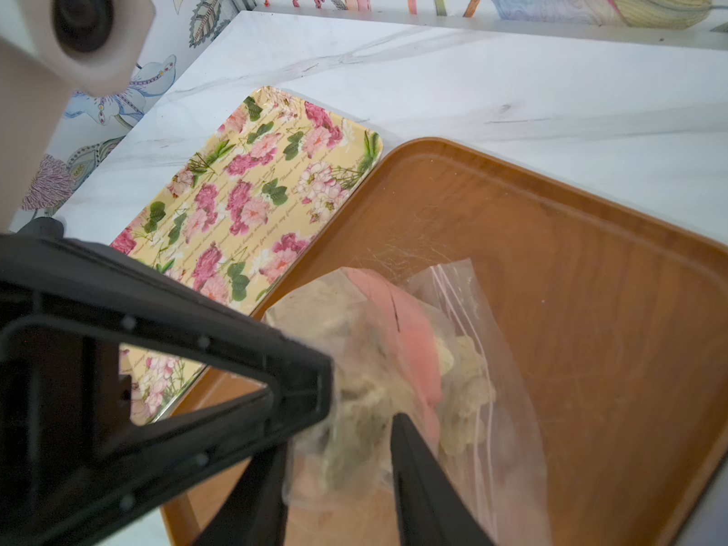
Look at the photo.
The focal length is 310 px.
Is the gripper currently to the right of the yellow floral tray at <235, 217>, so that it must move left? True or false?
true
Project the fingertip-to-brown tray at <641, 319> vector onto the approach axis: how long is it? Tell me briefly.
About 6.3 cm along the axis.
The yellow floral tray at <235, 217> — how far ahead of the fingertips along the approach axis? Tell me briefly.
22.1 cm from the fingertips.
How far across, left or right, is the brown tray at <641, 319> from the jaws? Tell me briefly.
Best guess: 14.9 cm right.
